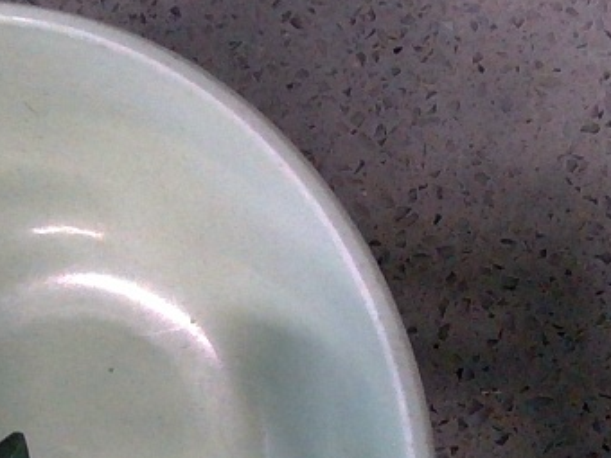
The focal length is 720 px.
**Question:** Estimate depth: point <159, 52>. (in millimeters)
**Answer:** The depth is 90 mm.

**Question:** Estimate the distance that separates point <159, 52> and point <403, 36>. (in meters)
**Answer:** About 0.074 m.

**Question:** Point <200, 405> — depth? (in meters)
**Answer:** 0.139 m, roughly.

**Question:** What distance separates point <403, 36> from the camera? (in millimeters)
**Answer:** 151 mm or so.

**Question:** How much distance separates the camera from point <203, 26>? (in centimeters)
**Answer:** It's 15.6 cm away.

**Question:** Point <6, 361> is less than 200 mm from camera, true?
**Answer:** yes

